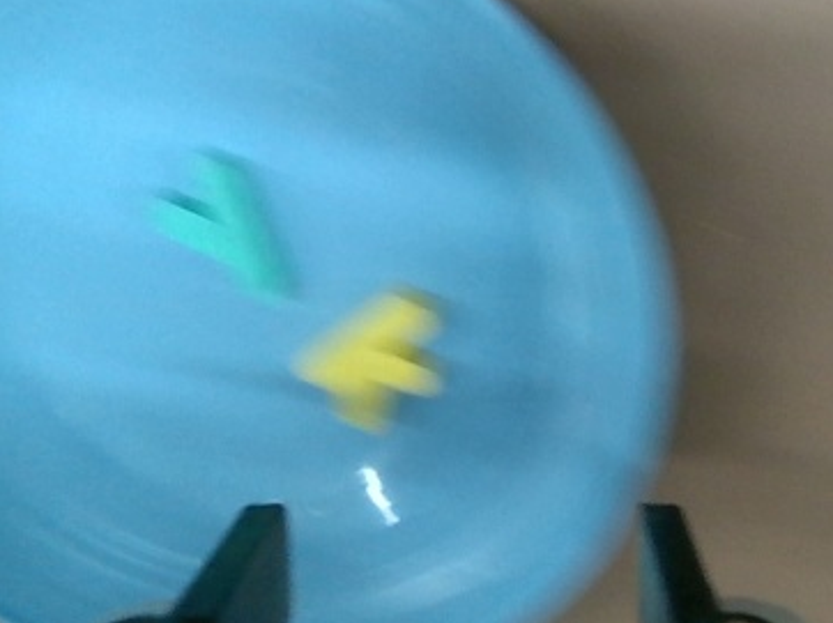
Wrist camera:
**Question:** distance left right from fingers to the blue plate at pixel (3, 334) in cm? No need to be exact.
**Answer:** 11 centimetres to the left.

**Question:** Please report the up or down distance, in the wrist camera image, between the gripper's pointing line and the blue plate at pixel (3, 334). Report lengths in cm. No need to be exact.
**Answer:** 3 centimetres up.

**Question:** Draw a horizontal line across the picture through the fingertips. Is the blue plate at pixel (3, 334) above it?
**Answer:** Yes.

